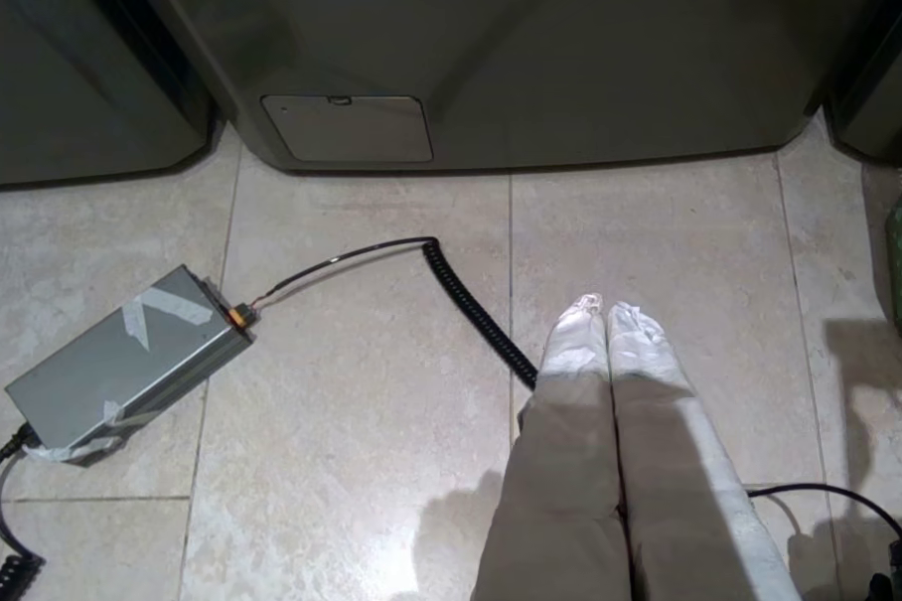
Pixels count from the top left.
From this photo, how wide is the small grey box near (x=95, y=390) in cm? No need to be exact. Say it as you would aloud.
=> eleven centimetres
